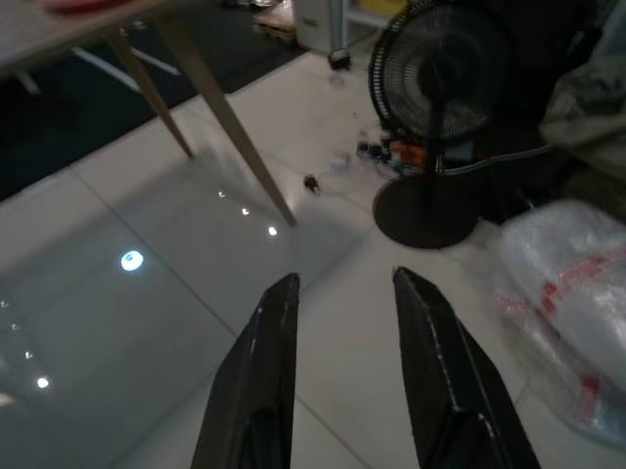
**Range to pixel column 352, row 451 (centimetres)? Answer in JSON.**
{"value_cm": 80.4}

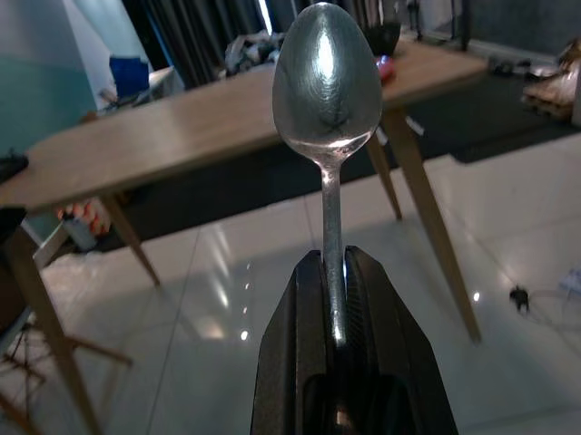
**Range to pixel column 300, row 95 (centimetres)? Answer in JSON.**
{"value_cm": 12.9}

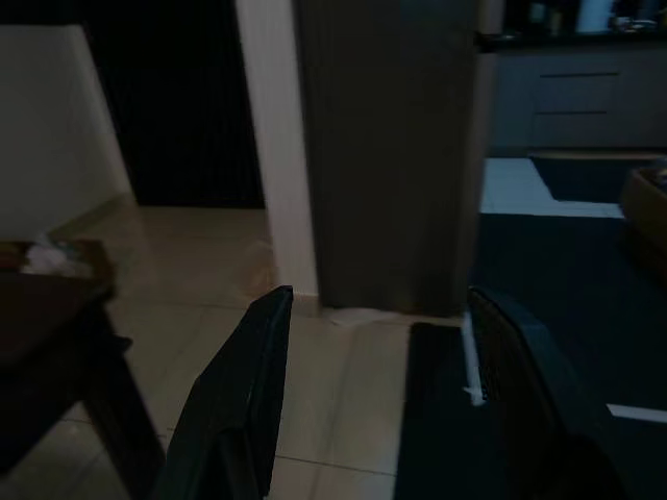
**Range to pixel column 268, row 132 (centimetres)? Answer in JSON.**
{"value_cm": 112.9}

